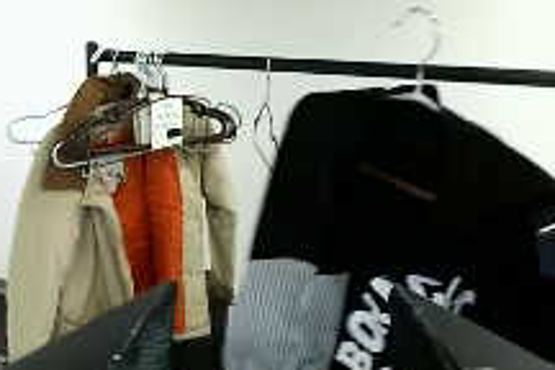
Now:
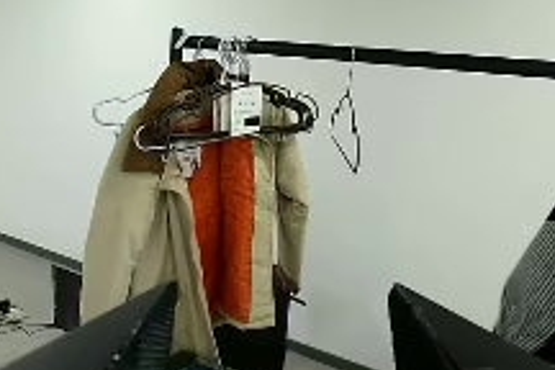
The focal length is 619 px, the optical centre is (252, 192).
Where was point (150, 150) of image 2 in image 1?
[70, 166]
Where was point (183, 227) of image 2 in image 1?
[110, 242]
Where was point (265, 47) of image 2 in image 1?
[182, 59]
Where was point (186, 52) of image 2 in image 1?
[101, 66]
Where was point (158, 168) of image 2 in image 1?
[79, 184]
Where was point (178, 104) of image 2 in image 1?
[96, 119]
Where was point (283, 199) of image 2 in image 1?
[211, 207]
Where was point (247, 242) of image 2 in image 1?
[178, 253]
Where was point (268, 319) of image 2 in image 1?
[203, 328]
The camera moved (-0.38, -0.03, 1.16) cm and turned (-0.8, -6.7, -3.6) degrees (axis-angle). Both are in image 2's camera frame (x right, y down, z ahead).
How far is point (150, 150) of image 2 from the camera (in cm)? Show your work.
Same point in image 1: (70, 166)
Lens distortion: small
Without the rotation = (70, 166) rotated by (0.8, 6.7, 3.6) degrees = (148, 149)
Disparity in x = 148 - 150 = -2 px, too small to triangulate
Depth by eye: about 105.5 cm
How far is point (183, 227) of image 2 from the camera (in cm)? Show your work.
Same point in image 1: (110, 242)
Lens distortion: small
Without the rotation = (110, 242) rotated by (0.8, 6.7, 3.6) degrees = (182, 226)
Disparity in x = 182 - 183 = -1 px, too small to triangulate
Depth by eye: about 110.8 cm
